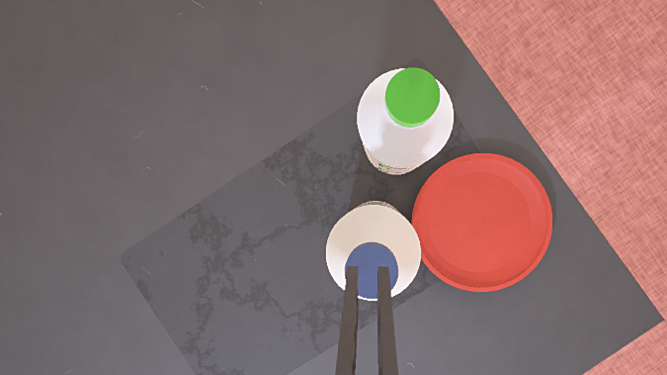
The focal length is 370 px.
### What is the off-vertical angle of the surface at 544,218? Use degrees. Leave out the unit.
56

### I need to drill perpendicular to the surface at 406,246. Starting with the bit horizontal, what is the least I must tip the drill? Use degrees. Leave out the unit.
27

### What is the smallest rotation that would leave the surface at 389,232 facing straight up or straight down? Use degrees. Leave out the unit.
63

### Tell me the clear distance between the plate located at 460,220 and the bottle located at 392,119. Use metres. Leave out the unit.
0.017

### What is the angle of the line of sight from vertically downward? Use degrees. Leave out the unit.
7

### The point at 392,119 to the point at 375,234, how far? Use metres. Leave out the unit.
0.070

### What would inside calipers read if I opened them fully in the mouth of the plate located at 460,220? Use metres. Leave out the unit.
0.137

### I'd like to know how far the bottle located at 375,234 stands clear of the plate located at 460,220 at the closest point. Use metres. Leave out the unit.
0.005

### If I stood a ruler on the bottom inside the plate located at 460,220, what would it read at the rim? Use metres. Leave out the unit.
0.008

